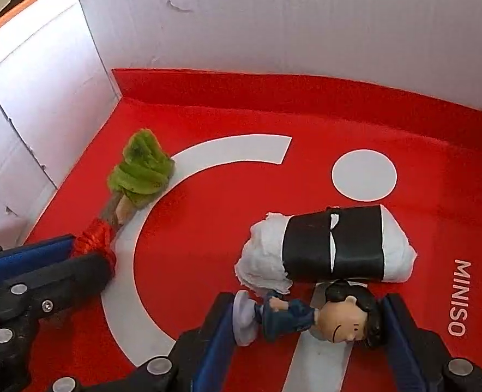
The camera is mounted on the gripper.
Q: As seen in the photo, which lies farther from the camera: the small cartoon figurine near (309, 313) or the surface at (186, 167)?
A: the surface at (186, 167)
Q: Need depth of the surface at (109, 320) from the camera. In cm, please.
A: 14.0 centimeters
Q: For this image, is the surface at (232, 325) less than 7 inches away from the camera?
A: yep
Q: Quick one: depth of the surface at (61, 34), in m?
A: 0.177 meters
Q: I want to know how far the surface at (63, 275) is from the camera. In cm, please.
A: 12.4 centimeters
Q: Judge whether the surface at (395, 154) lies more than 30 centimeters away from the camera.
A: nope
